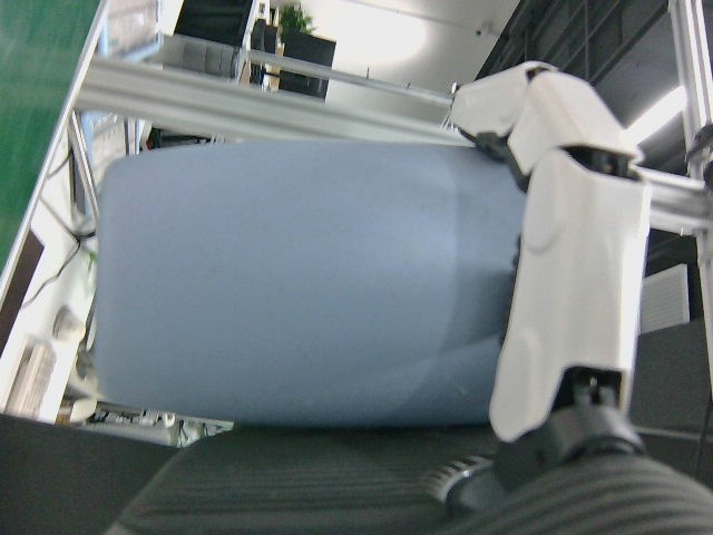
### Depth check: is the surface at [40, 370] in front of the surface at [269, 484] from the camera's point of view? True or false?
false

### Which is at less depth: the surface at [96, 497] or the surface at [650, 470]?
the surface at [650, 470]

### The surface at [381, 165] from the surface at [269, 484], distance?
approximately 6.2 cm

### At what distance from the camera does the surface at [619, 168] appear?
approximately 8.0 cm

### The surface at [579, 499] or the surface at [381, 165], which one's closer?
the surface at [579, 499]

### How far apart are the surface at [40, 370] and the surface at [619, 168] in real space, point to point?
approximately 108.0 cm

